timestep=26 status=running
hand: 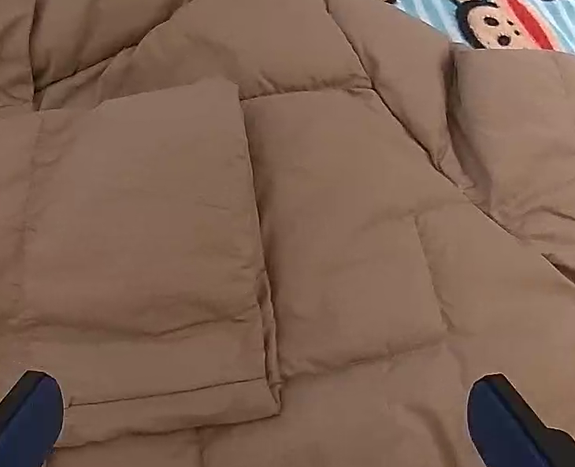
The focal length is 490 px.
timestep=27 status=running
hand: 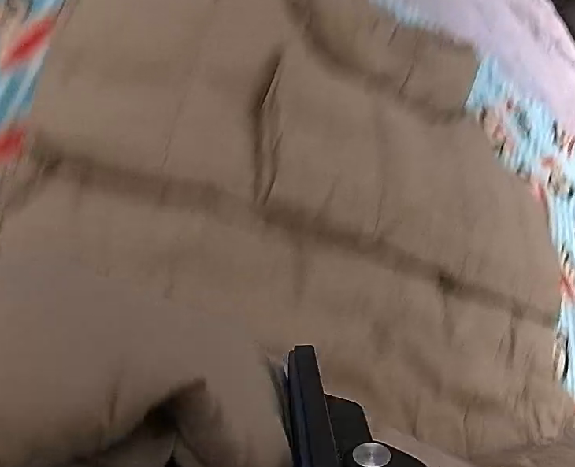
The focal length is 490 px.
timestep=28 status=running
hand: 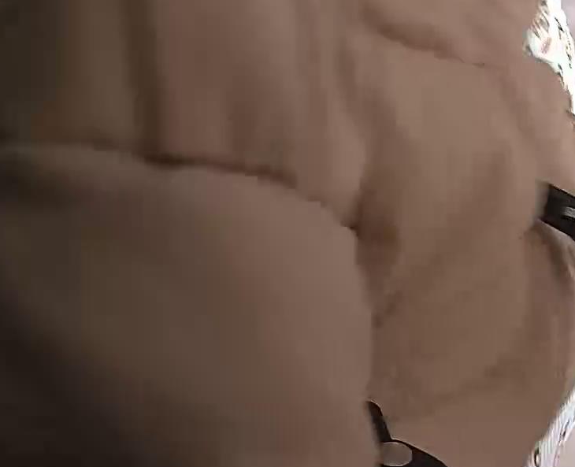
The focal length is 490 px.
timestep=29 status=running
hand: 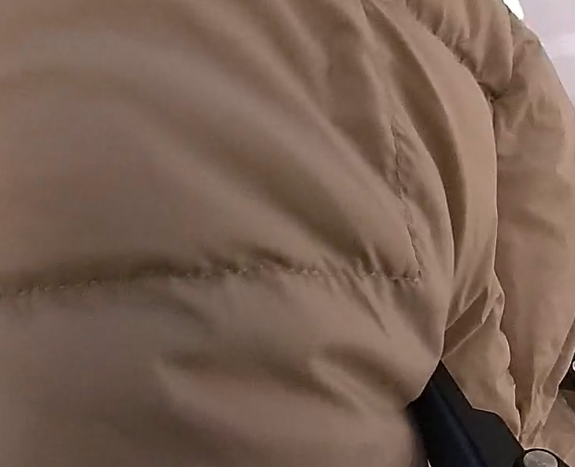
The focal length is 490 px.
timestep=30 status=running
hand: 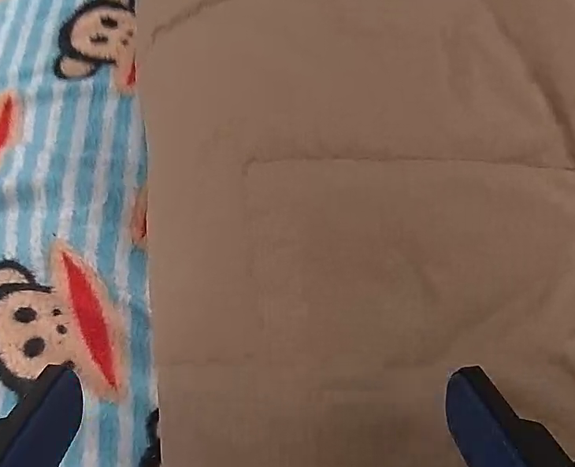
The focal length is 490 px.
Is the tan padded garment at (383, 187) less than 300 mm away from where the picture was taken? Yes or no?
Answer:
Yes
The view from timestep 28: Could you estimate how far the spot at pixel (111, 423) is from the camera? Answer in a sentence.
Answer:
Relative to the camera, the spot at pixel (111, 423) sits at a depth of 51 mm.
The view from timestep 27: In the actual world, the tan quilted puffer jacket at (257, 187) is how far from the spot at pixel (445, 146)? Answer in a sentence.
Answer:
The distance from the tan quilted puffer jacket at (257, 187) to the spot at pixel (445, 146) is 216 mm.
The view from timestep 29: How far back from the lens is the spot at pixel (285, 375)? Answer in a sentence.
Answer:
From where the picture was taken, the spot at pixel (285, 375) is about 77 mm away.
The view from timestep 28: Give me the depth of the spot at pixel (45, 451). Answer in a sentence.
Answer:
The range from the camera to the spot at pixel (45, 451) is 51 mm.
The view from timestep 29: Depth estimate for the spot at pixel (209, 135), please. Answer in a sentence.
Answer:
The image puts the spot at pixel (209, 135) at a depth of 79 mm.
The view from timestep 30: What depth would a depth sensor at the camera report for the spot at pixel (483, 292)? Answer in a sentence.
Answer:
Looking through the camera, the spot at pixel (483, 292) is about 145 mm away.
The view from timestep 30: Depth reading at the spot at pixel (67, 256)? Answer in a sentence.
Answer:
The image puts the spot at pixel (67, 256) at a depth of 218 mm.
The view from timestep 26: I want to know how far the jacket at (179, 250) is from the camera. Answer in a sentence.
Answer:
The distance between the lens and the jacket at (179, 250) is 175 mm.
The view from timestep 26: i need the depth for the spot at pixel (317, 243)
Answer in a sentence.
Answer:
From the look of it, the spot at pixel (317, 243) is 204 mm from the camera.
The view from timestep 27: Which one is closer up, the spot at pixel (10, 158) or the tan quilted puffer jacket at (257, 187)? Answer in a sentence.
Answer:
Comparing how far the spot at pixel (10, 158) and the tan quilted puffer jacket at (257, 187) are from the camera, the nearer is the spot at pixel (10, 158).
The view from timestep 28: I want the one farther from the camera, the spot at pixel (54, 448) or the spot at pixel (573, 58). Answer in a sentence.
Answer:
Seen from the camera, of the spot at pixel (54, 448) and the spot at pixel (573, 58) the further one is the spot at pixel (573, 58).
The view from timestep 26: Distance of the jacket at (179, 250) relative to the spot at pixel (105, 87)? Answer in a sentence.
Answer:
A string stretched from the spot at pixel (105, 87) to the jacket at (179, 250) would measure 112 mm.
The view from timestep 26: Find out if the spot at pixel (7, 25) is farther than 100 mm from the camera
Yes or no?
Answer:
Yes
